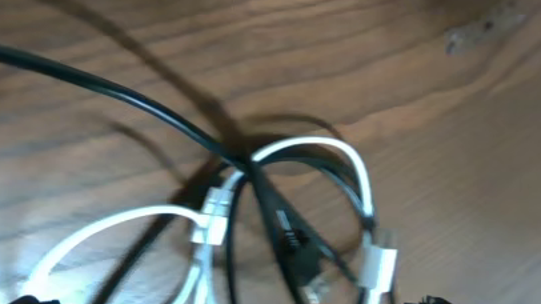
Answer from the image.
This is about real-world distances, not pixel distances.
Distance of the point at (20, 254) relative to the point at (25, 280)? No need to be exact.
roughly 11 mm
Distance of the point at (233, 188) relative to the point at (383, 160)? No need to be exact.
roughly 100 mm
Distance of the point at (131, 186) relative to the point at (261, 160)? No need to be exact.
roughly 61 mm
